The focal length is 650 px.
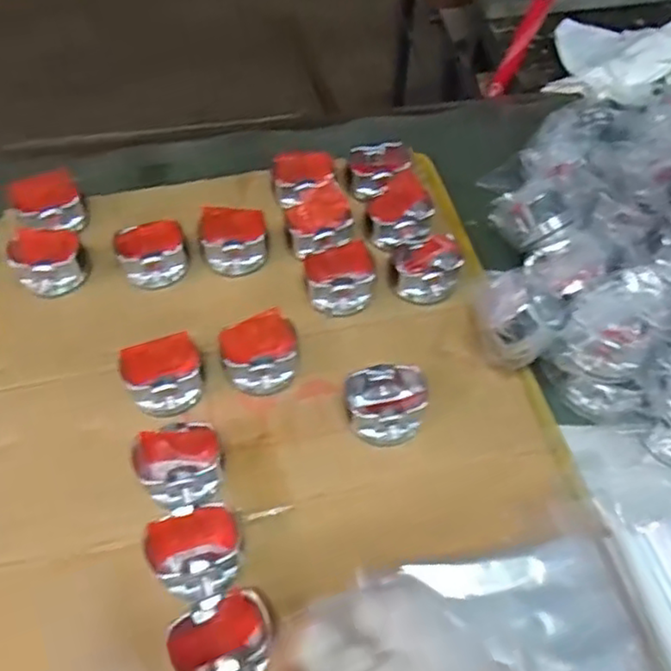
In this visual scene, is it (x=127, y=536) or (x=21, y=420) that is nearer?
(x=127, y=536)

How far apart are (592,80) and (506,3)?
8.27 inches

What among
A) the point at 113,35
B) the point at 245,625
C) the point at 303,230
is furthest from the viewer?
the point at 113,35

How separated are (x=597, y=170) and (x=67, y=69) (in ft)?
6.391

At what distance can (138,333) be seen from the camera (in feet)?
2.133

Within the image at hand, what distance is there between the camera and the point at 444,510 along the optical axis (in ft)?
1.767

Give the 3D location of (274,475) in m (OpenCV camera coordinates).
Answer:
(-0.053, 0.120, 0.560)

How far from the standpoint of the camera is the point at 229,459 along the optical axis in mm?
566

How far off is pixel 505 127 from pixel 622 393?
467 mm

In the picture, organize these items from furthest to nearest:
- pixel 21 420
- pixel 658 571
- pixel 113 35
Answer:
pixel 113 35, pixel 21 420, pixel 658 571

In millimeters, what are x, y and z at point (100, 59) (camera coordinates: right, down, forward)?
(-761, -892, 2096)

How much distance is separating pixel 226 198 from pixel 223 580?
42.2cm

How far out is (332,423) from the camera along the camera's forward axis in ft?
1.905

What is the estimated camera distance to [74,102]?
2.123m

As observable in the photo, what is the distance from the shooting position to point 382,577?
50.2 cm

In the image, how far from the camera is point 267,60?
2156 mm

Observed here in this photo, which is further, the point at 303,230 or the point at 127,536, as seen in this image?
the point at 303,230

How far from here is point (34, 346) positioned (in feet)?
2.092

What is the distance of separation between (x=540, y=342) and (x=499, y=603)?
215 millimetres

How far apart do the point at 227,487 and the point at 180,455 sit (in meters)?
0.049

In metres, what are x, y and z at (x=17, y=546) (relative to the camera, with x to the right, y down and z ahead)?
(-0.250, 0.166, 0.510)

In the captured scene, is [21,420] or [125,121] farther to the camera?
[125,121]

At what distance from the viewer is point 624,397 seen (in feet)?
1.864
